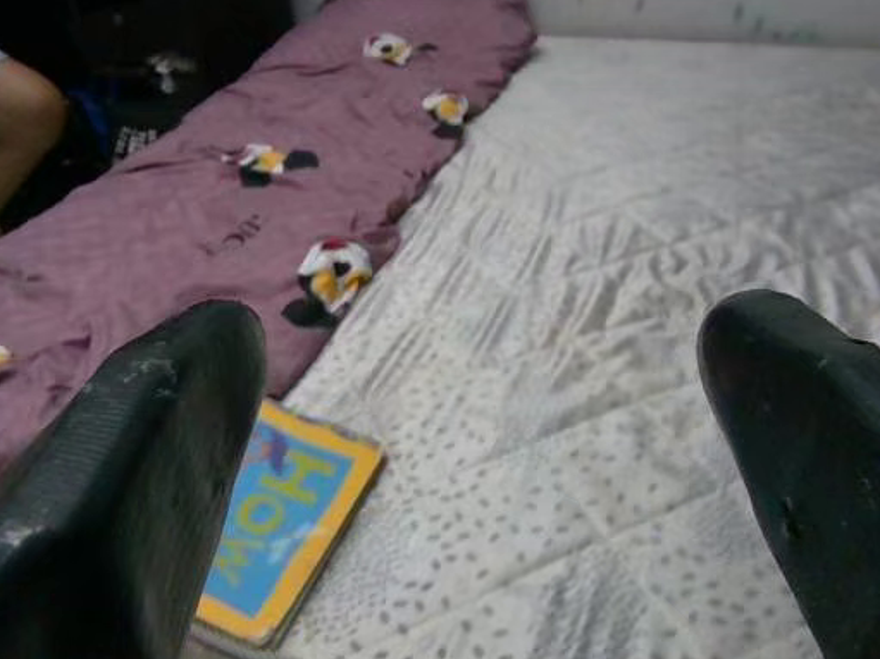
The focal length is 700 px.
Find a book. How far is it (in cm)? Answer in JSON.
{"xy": [297, 532], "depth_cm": 48.8}
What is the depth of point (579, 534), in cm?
47.9
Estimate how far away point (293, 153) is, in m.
0.99
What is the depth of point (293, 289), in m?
0.71
